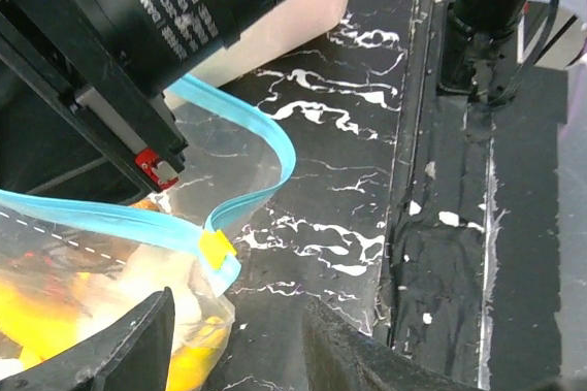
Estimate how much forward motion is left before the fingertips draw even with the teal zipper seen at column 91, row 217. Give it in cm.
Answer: 3.6 cm ahead.
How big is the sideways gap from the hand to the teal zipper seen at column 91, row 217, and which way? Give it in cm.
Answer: Estimate: 5.5 cm left.
